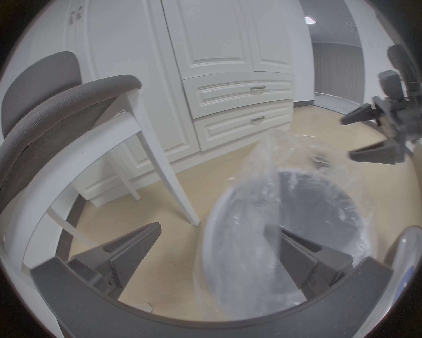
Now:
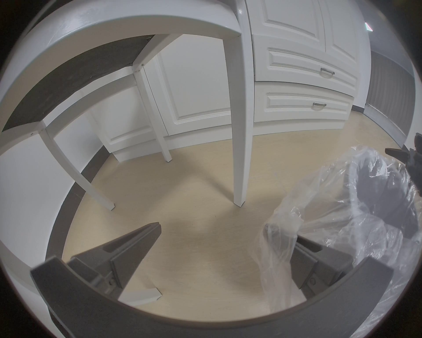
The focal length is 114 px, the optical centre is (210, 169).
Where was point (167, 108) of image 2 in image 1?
[127, 156]
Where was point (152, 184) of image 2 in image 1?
[128, 222]
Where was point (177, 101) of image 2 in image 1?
[134, 149]
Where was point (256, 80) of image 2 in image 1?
[194, 118]
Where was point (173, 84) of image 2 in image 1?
[128, 136]
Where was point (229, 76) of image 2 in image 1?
[147, 153]
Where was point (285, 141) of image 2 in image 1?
[233, 159]
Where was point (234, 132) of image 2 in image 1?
[164, 181]
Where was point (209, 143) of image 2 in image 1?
hidden
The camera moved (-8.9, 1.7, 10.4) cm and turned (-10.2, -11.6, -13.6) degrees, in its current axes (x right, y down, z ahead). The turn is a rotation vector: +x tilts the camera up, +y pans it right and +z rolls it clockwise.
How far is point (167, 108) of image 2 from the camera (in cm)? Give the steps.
In image 1: (127, 156)
Lens distortion: too large to triangulate
Estimated depth: about 41.7 cm
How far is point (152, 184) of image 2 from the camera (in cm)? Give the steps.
In image 1: (128, 222)
Lens distortion: too large to triangulate
Estimated depth: about 42.5 cm
